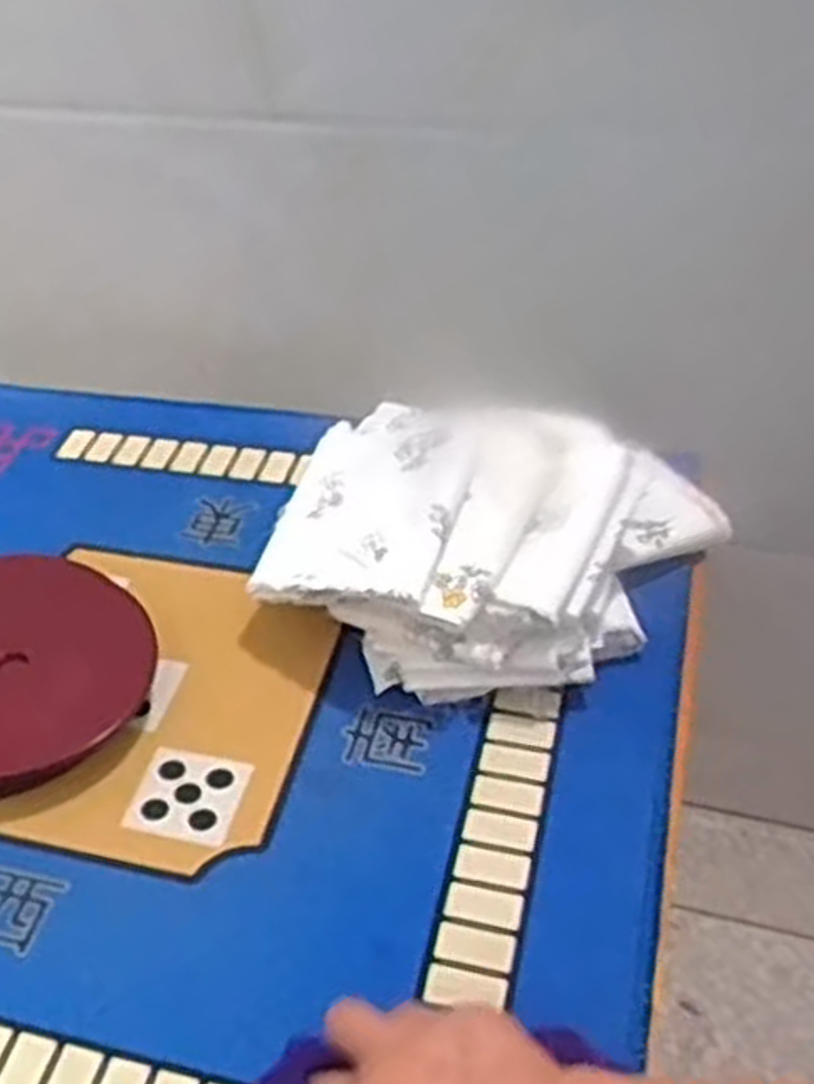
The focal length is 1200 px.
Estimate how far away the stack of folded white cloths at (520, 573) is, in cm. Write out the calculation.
Edges: (267, 540), (727, 540)
Actual span ≈ 30.2 cm
Span in the image = 727 - 267 = 460 px
Depth = focal length · actual span / span in the image = 1200 · 30.2 / 460 = 78.8 cm
